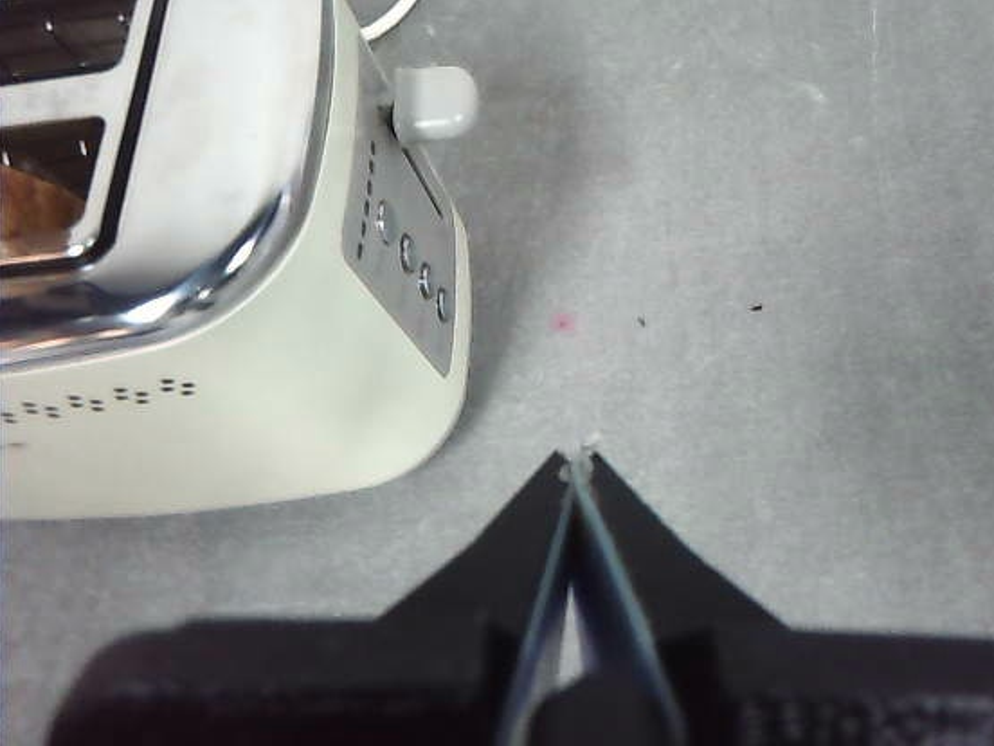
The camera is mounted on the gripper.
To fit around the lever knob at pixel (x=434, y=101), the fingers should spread 29 mm.
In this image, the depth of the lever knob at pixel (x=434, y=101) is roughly 276 mm.
